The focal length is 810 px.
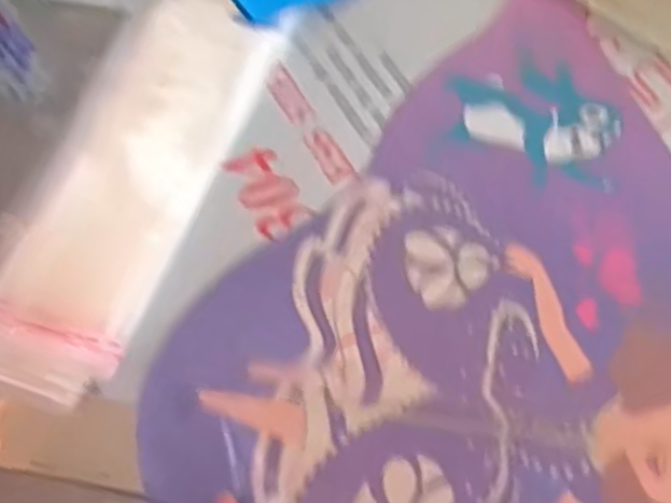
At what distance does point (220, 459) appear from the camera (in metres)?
0.577

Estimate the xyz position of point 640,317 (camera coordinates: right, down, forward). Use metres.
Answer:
(0.228, 0.049, 0.581)

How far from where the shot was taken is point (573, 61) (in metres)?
0.690

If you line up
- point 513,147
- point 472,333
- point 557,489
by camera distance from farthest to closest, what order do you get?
point 513,147 → point 472,333 → point 557,489

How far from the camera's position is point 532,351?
1.908 ft

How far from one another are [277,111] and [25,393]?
0.293 meters

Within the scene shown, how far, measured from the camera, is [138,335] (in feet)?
2.029

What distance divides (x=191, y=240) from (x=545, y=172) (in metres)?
0.286

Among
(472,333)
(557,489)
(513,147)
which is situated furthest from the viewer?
(513,147)

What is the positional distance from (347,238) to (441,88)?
162 mm

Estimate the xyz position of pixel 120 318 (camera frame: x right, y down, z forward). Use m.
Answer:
(-0.153, 0.049, 0.626)

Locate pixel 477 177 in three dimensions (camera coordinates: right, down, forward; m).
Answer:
(0.117, -0.060, 0.651)

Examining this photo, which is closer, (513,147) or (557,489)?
(557,489)

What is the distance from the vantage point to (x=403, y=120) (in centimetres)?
69.0

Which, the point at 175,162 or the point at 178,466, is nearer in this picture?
the point at 178,466

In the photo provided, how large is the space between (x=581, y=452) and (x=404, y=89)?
0.339m

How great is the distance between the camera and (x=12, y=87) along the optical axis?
129.3 cm

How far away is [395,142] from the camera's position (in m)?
0.679

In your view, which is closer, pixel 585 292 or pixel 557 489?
pixel 557 489

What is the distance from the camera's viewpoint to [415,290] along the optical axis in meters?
0.614

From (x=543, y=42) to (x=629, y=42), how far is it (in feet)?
0.255

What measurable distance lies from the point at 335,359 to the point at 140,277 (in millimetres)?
164

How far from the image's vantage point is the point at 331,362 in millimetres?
598
